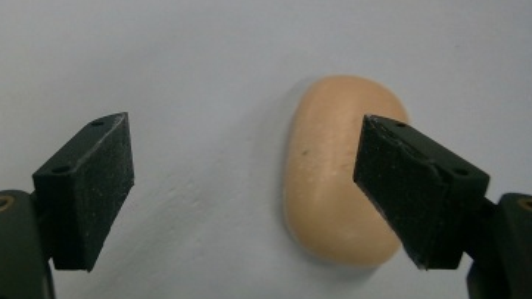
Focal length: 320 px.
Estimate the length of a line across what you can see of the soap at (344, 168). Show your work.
Real span ~ 8.8 cm
Edge pixels: (338, 261), (351, 77)
Apparent span = sqrt((351 - 338)**2 + (261 - 77)**2) = 184 px
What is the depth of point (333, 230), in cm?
13.0
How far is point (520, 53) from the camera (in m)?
0.204
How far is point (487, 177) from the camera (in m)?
0.069
